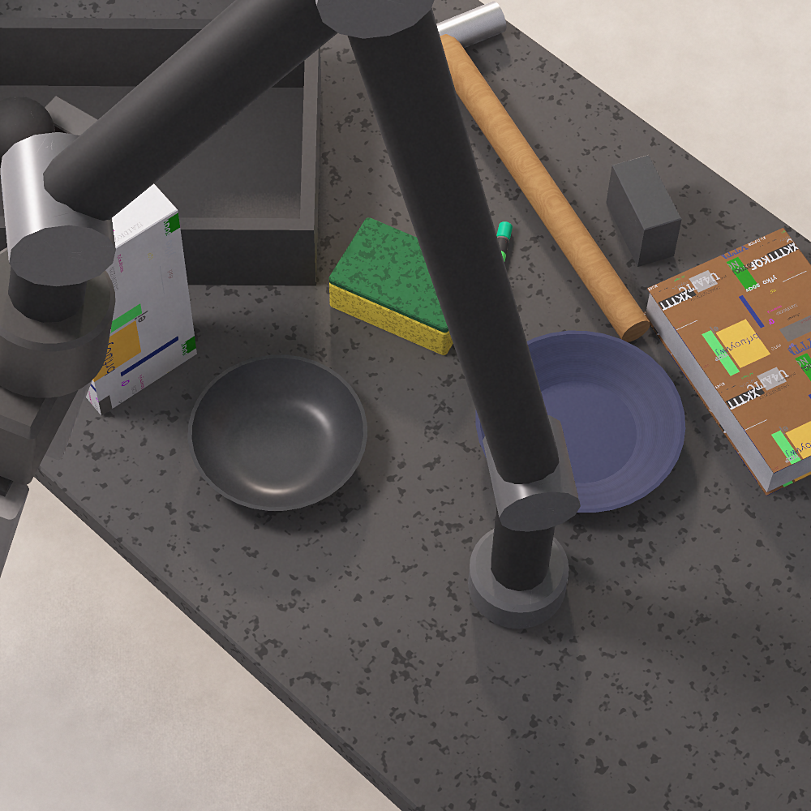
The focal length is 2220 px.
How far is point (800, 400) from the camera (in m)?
1.618
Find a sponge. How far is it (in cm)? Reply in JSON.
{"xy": [389, 286], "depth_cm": 165.9}
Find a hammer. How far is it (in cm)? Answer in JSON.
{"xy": [534, 169], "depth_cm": 173.2}
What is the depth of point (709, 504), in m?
1.615
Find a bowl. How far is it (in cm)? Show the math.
Pixel: (277, 432)
Edges: (188, 432), (366, 432)
Size in pixels = 366 - 188 = 178 px
Physical size ≈ 12.9 cm
Depth = focal length * physical size / size in pixels = 2220 * 12.9 / 178 = 160.9 cm
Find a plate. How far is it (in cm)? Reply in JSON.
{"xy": [608, 414], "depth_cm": 164.7}
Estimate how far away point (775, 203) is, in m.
2.559
